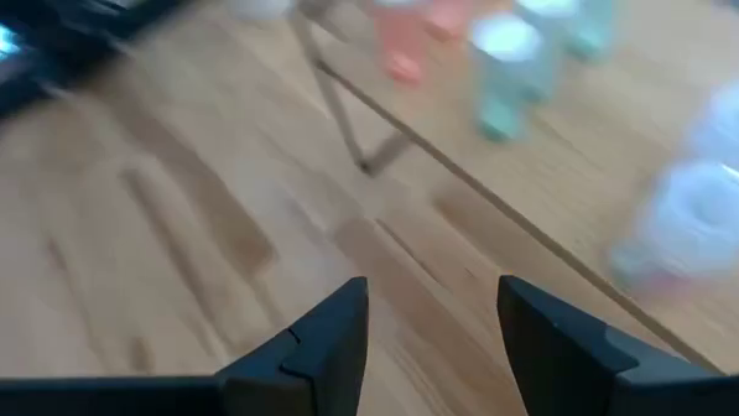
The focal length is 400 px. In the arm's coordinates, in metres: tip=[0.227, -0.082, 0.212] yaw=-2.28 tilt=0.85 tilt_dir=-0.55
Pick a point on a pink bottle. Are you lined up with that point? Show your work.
Pink bottle: pixel (406, 57)
Spot straight below the gripper: (468, 382)
Offset right in the image ≈ -0.022 m
Offset up in the image ≈ 0.189 m
Image right, in the arm's axes = (cos(yaw), sin(yaw)) = (cos(-2.28), sin(-2.28)) = (-0.651, -0.759)
Image up, in the arm's axes = (-sin(yaw), cos(yaw)) = (0.759, -0.651)
Move = offset right * image right + offset up * image up = -0.022 * (-0.651, -0.759) + 0.189 * (0.759, -0.651) = (0.158, -0.106) m
Target = tip + move = (0.227, -0.082) + (0.158, -0.106) = (0.385, -0.188) m
Length of the move = sqrt(0.158^2 + (-0.106)^2) = 0.190 m
Lined up (within 0.02 m)? 0.190 >= 0.02, so no
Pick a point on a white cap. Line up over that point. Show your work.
White cap: pixel (505, 37)
Spot straight below the gripper: (468, 382)
Offset right in the image ≈ 0.033 m
Offset up in the image ≈ 0.120 m
Image right, in the arm's axes = (cos(yaw), sin(yaw)) = (cos(-2.28), sin(-2.28)) = (-0.651, -0.759)
Image up, in the arm's axes = (-sin(yaw), cos(yaw)) = (0.759, -0.651)
Move = offset right * image right + offset up * image up = 0.033 * (-0.651, -0.759) + 0.120 * (0.759, -0.651) = (0.070, -0.103) m
Target = tip + move = (0.227, -0.082) + (0.070, -0.103) = (0.297, -0.185) m
Length of the move = sqrt(0.070^2 + (-0.103)^2) = 0.125 m
Already lined up (within 0.02 m)? 0.125 >= 0.02, so no
